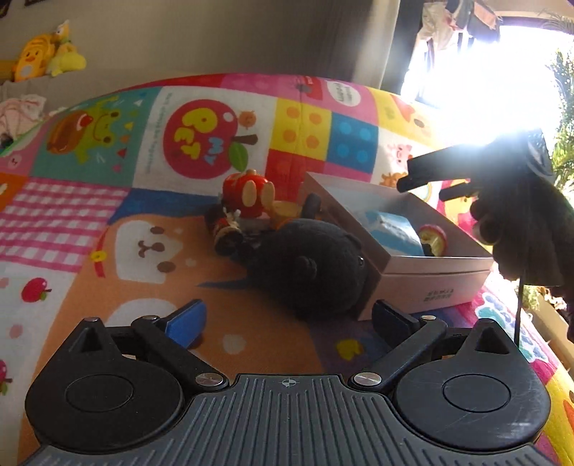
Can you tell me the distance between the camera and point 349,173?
461 mm

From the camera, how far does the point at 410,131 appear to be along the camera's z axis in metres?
0.490

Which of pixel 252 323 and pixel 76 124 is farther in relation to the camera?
pixel 76 124

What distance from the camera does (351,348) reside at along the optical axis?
0.193 m

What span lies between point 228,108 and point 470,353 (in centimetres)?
42.8

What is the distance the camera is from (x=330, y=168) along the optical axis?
17.63 inches

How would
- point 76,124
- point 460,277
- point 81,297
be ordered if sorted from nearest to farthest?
point 81,297 → point 460,277 → point 76,124

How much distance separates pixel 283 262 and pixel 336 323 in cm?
6.9

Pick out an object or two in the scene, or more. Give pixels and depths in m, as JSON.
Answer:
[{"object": "black plush", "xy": [312, 265], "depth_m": 0.197}]

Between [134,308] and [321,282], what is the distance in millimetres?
144

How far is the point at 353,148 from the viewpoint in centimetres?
45.2

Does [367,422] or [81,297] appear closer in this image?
[367,422]

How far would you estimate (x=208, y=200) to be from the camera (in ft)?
1.180

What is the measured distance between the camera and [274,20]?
0.950m

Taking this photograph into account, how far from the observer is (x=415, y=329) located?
9.3 cm

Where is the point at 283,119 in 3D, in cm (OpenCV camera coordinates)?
(-0.6, -19.3, 41.0)

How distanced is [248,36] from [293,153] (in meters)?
0.975

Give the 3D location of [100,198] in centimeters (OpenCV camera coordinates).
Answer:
(-25.0, -5.1, 29.3)
